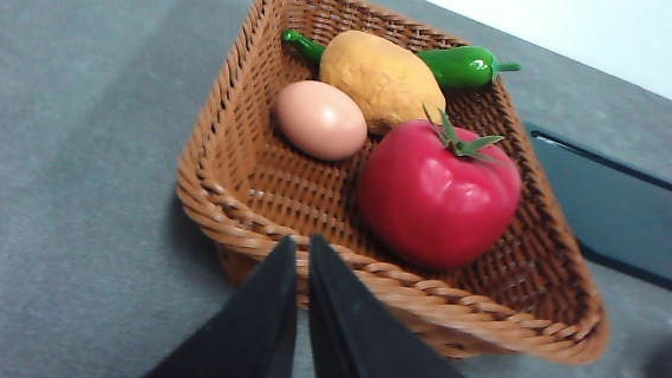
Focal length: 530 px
Where should a robot be, left or right of the basket @ (526, 298), to pull it away from the side edge of the picture it's nearest? Left
If they were matching objects, which would take up more pixels in this wrist-camera shot, the green pepper @ (457, 67) or the tomato @ (439, 204)? The tomato
To drag the tomato @ (439, 204) toward the centre of the photo, which way should it be pulled, left or right? Left
